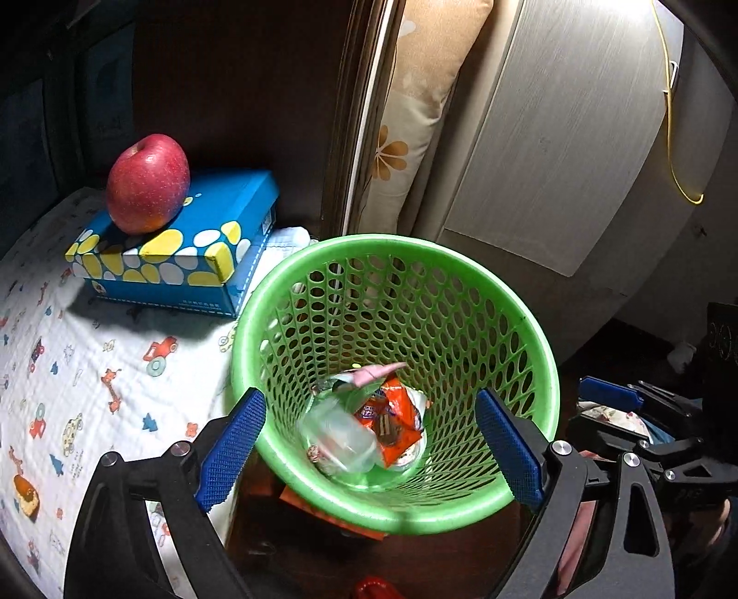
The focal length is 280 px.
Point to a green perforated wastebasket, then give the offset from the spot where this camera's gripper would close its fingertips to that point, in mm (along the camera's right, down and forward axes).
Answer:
[521, 323], offset (154, -25, 125)

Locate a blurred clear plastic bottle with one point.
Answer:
(339, 440)

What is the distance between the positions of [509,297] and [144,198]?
0.35 meters

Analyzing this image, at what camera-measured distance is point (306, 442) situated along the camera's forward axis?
329 mm

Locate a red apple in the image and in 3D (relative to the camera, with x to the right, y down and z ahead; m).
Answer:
(149, 183), at (-0.173, -0.103, 0.157)

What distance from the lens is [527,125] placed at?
357 millimetres

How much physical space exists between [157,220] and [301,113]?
17.5cm

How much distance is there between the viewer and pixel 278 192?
11.59 inches

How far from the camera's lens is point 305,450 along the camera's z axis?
0.33 m

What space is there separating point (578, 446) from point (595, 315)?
2.758ft

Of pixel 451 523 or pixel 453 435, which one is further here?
pixel 453 435

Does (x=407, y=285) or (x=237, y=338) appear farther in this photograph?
(x=407, y=285)

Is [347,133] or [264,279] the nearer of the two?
[264,279]

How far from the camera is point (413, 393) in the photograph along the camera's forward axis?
0.40 m

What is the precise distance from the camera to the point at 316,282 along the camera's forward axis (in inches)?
10.84

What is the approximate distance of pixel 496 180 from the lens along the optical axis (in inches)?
18.05

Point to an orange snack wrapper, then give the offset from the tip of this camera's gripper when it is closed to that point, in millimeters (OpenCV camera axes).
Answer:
(392,422), offset (29, 92, 184)

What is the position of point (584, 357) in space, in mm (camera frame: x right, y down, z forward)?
(989, 201, 1011)

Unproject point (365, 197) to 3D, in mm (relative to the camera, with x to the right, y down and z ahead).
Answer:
(-8, -281, 652)

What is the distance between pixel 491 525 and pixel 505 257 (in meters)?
0.78

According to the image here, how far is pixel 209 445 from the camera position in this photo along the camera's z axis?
0.07 m

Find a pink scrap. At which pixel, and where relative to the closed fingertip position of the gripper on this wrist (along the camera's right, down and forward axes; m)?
(376, 372), offset (0.010, 0.035, 0.201)

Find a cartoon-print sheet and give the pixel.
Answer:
[92, 369]
